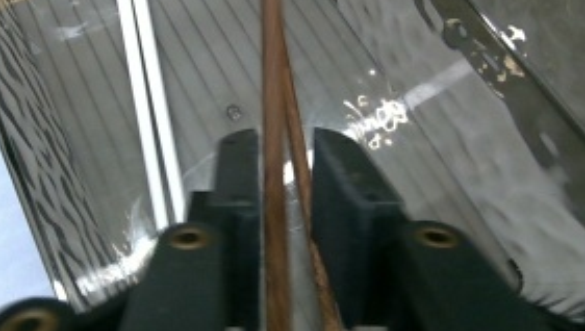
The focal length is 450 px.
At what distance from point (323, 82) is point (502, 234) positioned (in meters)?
0.10

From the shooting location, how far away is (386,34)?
0.20 meters

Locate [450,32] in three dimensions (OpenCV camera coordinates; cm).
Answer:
(5.7, -4.9, 16.8)

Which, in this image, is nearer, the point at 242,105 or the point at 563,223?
the point at 563,223

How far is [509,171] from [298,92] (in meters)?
0.09

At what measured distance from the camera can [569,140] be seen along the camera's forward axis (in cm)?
14.6

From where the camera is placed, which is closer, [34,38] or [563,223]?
[563,223]

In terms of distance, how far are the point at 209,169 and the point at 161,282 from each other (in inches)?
5.62

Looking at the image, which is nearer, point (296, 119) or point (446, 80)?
point (446, 80)

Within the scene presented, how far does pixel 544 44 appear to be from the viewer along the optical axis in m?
0.19

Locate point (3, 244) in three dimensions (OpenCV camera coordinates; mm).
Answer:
(-126, 35, 187)

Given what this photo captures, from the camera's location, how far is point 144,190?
0.644ft

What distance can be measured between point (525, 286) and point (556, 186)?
0.06m

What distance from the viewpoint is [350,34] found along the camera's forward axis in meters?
0.23

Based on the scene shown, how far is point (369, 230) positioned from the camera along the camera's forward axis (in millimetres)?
75

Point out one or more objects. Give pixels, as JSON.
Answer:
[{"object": "brown wooden chopsticks", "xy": [271, 42]}]

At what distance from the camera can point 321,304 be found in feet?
0.62

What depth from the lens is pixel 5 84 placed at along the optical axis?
0.486 feet
